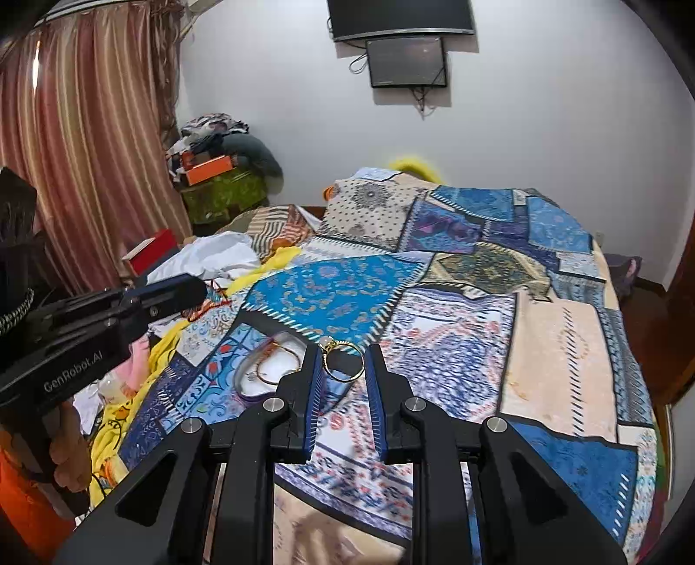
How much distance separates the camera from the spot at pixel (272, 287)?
I'd estimate 41.8cm.

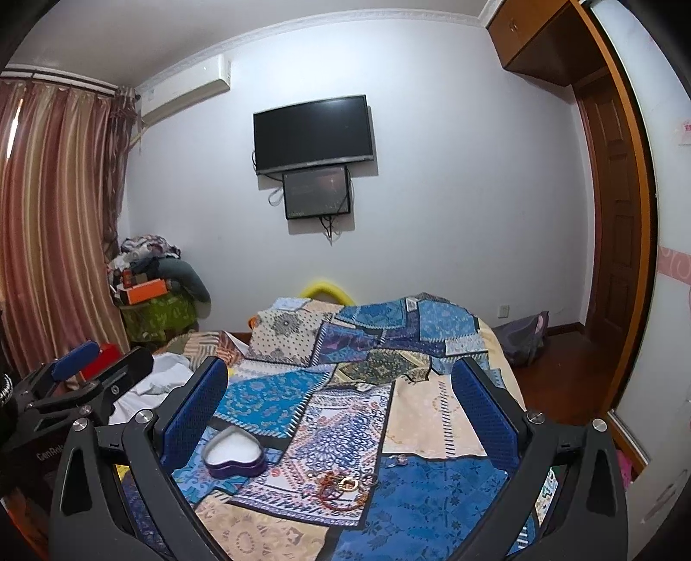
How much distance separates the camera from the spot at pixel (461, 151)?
I'd estimate 138.5cm.

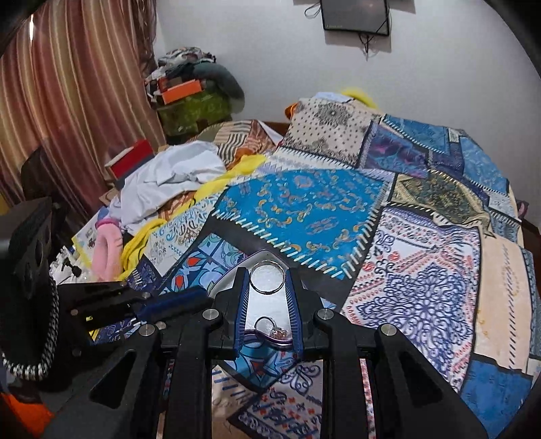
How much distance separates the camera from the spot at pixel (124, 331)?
I'd estimate 20.9cm.

